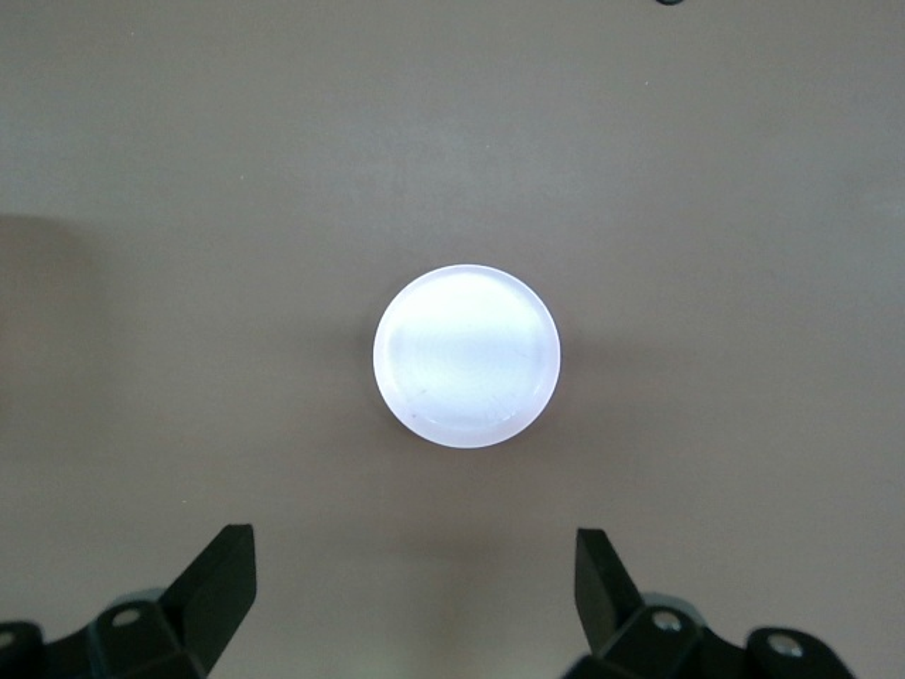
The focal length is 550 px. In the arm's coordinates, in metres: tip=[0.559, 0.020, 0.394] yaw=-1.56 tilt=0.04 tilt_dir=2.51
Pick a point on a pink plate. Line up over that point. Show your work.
Pink plate: at (464, 357)
Spot straight below the gripper: (449, 344)
Error right in the picture ≈ 0.015 m
Error up in the picture ≈ -0.012 m
Picture right, in the arm's axes = (cos(yaw), sin(yaw)) = (cos(-1.56), sin(-1.56)) = (0.011, -1.000)
Picture up, in the arm's axes = (-sin(yaw), cos(yaw)) = (1.000, 0.011)
Move = error right * picture right + error up * picture up = 0.015 * (0.011, -1.000) + (-0.012) * (1.000, 0.011) = (-0.012, -0.015) m
Goal = tip + move = (0.559, 0.020) + (-0.012, -0.015) = (0.547, 0.005) m
Distance to move = sqrt((-0.012)^2 + (-0.015)^2) = 0.019 m
Lined up already (within 0.02 m)? 0.019 < 0.02, so yes
